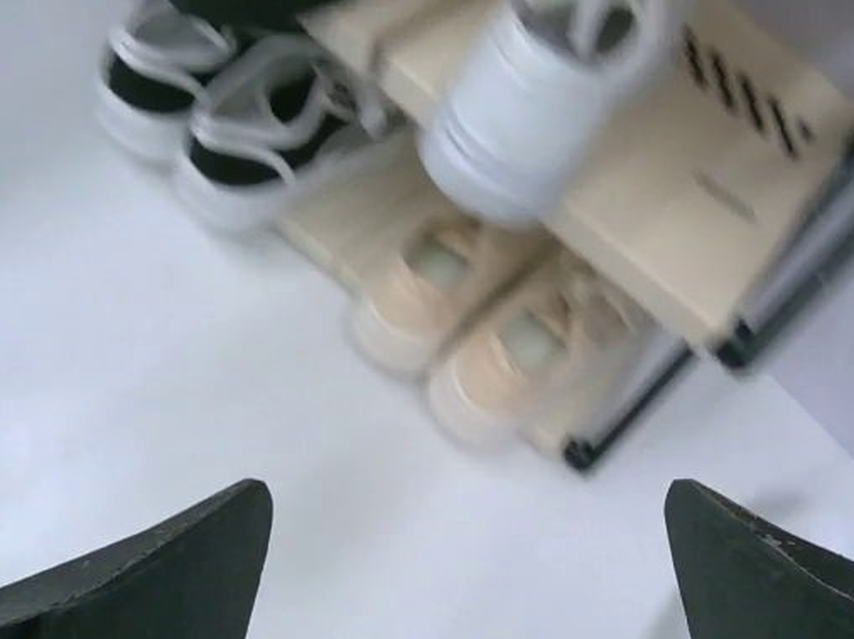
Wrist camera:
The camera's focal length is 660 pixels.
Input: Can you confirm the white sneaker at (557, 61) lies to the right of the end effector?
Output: yep
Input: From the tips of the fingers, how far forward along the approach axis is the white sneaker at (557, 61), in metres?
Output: 0.185 m more.
